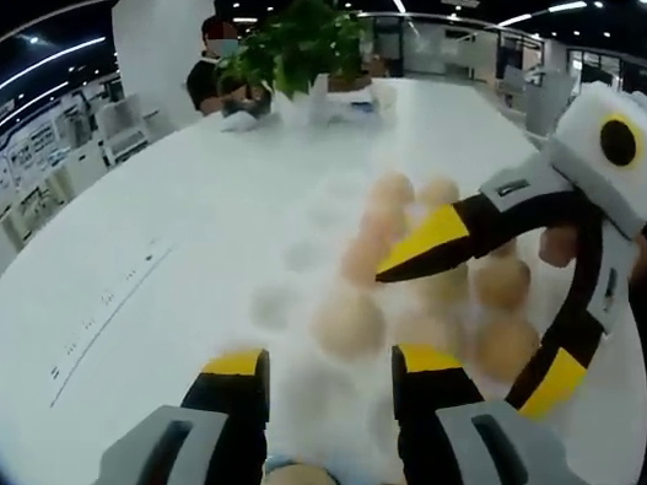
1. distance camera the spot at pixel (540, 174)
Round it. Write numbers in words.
eleven centimetres
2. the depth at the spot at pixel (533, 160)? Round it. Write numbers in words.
twelve centimetres
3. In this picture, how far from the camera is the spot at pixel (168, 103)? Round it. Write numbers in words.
two hundred twenty-nine centimetres
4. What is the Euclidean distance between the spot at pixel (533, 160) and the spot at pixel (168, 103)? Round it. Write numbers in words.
three hundred twenty-eight centimetres
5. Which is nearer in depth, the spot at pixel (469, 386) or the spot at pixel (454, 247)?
the spot at pixel (469, 386)
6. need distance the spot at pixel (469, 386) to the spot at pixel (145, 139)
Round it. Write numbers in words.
two hundred eighty-five centimetres
